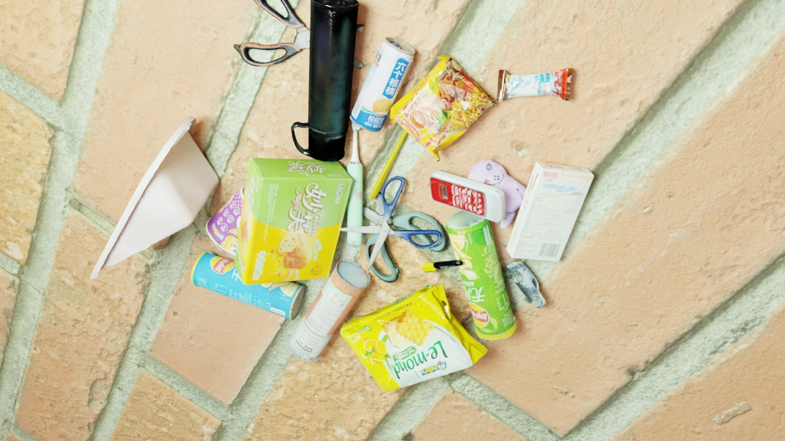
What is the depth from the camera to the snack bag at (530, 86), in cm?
80.0
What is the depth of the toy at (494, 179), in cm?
87.4
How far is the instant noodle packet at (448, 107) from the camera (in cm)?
83.4
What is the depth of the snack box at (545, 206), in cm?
85.8
